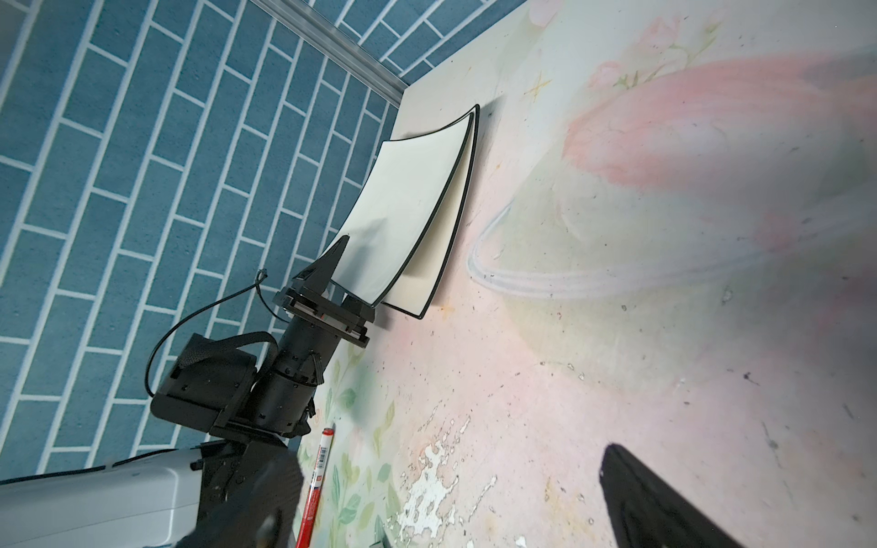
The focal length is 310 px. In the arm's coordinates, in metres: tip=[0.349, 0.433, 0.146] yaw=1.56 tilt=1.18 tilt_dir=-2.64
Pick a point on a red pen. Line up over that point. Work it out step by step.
Red pen: at (309, 514)
Spot straight below the gripper: (626, 459)
Error right in the picture ≈ -0.430 m
Error up in the picture ≈ -0.065 m
Picture right, in the arm's axes = (cos(yaw), sin(yaw)) = (cos(1.56), sin(1.56)) = (0.011, 1.000)
Picture up, in the arm's axes = (-sin(yaw), cos(yaw)) = (-1.000, 0.011)
Move = error right × picture right + error up × picture up = -0.430 × (0.011, 1.000) + (-0.065) × (-1.000, 0.011) = (0.060, -0.431) m
Goal = tip + move = (0.349, 0.433) + (0.060, -0.431) = (0.409, 0.002) m
Distance to move = √(0.060² + (-0.431)²) = 0.435 m
Already lined up (within 0.02 m)? 0.435 ≥ 0.02, so no
